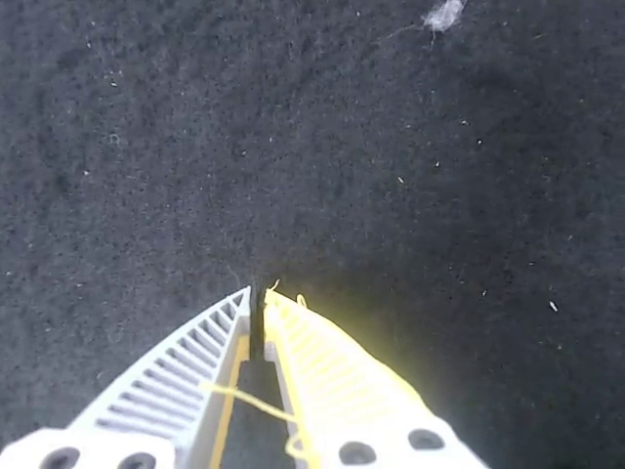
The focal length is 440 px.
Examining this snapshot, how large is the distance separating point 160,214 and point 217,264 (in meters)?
0.024

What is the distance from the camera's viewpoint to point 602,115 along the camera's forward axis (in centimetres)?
14.1

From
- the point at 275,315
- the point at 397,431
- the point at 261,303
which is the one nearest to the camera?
the point at 397,431

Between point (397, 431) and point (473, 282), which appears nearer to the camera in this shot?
point (397, 431)

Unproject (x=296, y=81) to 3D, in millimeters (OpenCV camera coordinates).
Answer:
(-2, -48, 144)

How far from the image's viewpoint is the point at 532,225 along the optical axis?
0.139m

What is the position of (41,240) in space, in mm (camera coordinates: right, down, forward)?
(-83, 4, 142)

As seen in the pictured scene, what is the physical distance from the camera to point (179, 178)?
0.142 meters

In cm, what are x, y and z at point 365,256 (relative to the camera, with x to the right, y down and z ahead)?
(2.0, 0.9, 13.9)

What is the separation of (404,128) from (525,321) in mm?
70

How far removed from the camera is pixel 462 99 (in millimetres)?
143

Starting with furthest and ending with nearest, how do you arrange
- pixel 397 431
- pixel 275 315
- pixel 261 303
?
pixel 261 303 → pixel 275 315 → pixel 397 431

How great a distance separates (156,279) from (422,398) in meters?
0.089

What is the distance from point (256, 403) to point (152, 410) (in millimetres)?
58

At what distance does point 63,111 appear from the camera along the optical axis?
5.72 inches

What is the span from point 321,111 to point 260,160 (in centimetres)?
2.5

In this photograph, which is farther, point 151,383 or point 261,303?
point 261,303

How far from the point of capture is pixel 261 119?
143 mm

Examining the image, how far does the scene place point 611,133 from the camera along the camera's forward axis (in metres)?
0.140

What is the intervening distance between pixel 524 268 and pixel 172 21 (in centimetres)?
13.8

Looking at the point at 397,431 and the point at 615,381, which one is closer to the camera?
the point at 397,431

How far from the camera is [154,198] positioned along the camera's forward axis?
14.2 cm

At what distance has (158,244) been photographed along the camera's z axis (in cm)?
14.0
